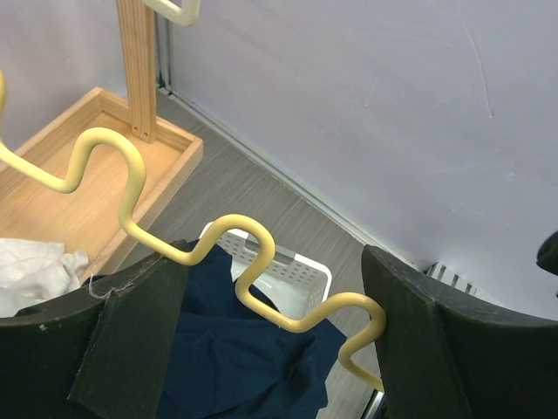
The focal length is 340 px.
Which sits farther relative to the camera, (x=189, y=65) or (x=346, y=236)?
(x=189, y=65)

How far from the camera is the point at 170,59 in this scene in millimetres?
747

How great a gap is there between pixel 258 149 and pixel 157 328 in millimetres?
678

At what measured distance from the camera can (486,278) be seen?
638 mm

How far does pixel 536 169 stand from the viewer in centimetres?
46.1

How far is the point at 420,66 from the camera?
463 mm

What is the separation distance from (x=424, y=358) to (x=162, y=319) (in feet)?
0.270

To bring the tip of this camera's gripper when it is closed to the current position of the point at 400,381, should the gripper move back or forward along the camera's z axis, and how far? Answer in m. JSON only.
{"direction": "back", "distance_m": 0.048}

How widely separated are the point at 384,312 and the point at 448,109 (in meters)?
0.450

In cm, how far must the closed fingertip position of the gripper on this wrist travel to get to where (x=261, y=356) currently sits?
27.5

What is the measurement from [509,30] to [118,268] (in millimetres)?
615

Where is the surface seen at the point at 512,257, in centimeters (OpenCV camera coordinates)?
(39.7, 7.9, 57.5)

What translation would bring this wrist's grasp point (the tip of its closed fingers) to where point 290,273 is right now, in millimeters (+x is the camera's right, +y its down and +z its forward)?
(21, 86, 413)

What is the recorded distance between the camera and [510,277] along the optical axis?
60.5 cm

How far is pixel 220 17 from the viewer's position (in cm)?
60.3

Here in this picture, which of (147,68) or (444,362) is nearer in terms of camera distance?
(444,362)

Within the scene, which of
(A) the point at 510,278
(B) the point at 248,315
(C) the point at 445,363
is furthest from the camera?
(A) the point at 510,278

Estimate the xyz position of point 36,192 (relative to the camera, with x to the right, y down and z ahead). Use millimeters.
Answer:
(-407, -31, 566)

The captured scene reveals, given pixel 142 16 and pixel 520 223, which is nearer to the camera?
pixel 142 16

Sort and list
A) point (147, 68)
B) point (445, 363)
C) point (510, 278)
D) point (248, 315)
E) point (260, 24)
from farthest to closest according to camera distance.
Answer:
point (510, 278), point (260, 24), point (147, 68), point (248, 315), point (445, 363)

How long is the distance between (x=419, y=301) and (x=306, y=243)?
554 mm

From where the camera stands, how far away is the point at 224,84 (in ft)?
2.320

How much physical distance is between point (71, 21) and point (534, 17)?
64.2 cm

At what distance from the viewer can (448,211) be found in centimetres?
59.0

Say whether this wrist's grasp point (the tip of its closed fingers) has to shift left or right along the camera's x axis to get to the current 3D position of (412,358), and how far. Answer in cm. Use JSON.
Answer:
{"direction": "right", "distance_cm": 3.9}

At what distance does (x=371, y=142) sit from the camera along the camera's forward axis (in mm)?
590

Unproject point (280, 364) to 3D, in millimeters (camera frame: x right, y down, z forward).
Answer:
(1, 182, 403)
